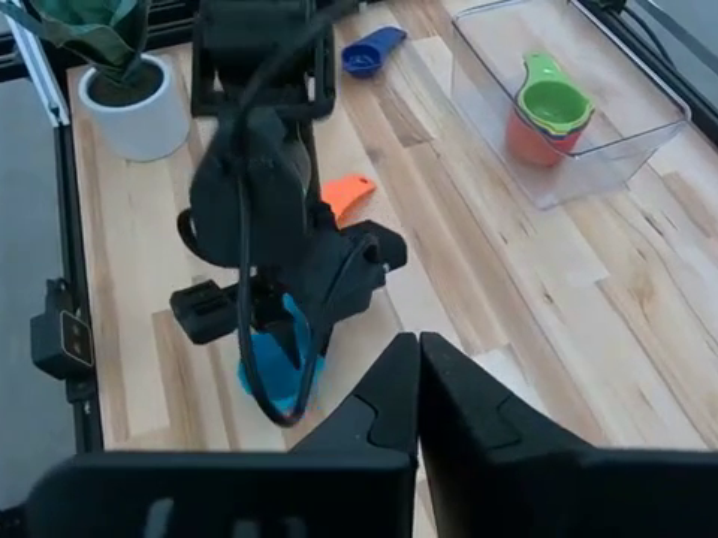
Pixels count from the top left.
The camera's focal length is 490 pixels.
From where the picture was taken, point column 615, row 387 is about 42.6 centimetres away.
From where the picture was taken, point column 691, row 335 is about 45.0 centimetres away.
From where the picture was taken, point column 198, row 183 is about 24.6 centimetres away.
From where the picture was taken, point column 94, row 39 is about 43.2 centimetres away.
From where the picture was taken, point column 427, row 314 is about 46.3 centimetres away.
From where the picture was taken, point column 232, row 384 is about 42.9 centimetres away.
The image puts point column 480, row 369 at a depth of 8.4 centimetres.
